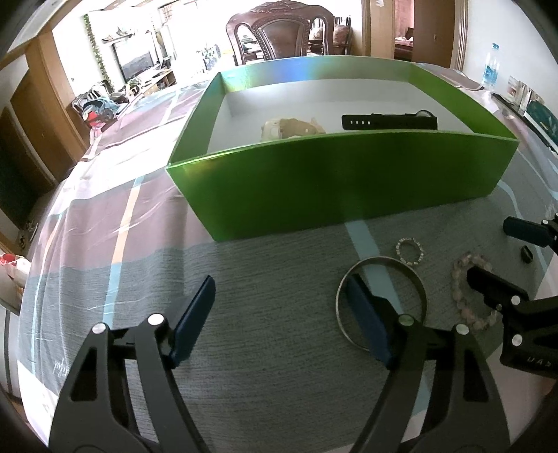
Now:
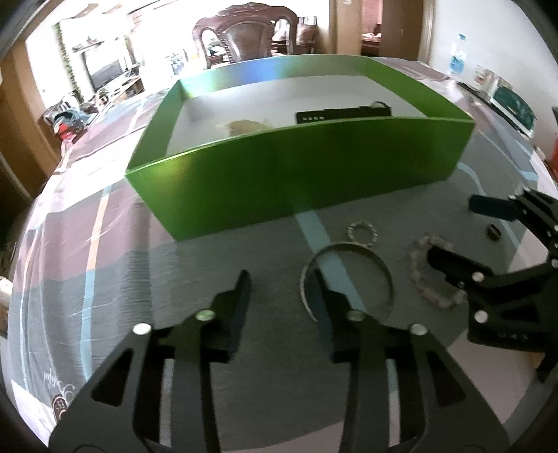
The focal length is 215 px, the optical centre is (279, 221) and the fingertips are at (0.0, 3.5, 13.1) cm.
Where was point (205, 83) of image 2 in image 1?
[247, 78]
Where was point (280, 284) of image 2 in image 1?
[328, 297]
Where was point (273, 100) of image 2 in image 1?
[319, 101]
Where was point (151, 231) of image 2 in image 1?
[188, 228]
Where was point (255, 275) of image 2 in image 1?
[303, 285]
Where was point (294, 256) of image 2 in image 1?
[342, 268]
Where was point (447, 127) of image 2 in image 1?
[492, 145]
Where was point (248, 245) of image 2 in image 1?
[294, 253]
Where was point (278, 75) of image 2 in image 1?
[323, 75]
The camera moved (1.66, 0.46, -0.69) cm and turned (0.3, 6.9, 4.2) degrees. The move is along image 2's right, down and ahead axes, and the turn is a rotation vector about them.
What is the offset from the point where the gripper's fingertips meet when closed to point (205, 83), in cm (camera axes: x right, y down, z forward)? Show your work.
Match in image 1: (247, 78)
Lens distortion: too large to triangulate
Depth ≈ 22.5 cm
Right of the camera ≈ -9.6 cm
Down from the camera ≈ -17.9 cm
Offset = (right, down, depth) - fingertips = (-9.6, -17.9, 22.5) - (0.0, 3.5, 13.1) = (-9.6, -21.4, 9.4) cm
Between the fingers? no
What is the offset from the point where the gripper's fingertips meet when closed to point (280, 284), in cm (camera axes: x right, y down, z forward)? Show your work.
Match in image 1: (328, 297)
Lens distortion: too large to triangulate
Depth ≈ 13.0 cm
Right of the camera ≈ 0.1 cm
Down from the camera ≈ 4.0 cm
Offset = (right, down, depth) - fingertips = (0.1, 4.0, 13.0) - (0.0, 3.5, 13.1) = (0.1, 0.5, -0.1) cm
Between the fingers? yes
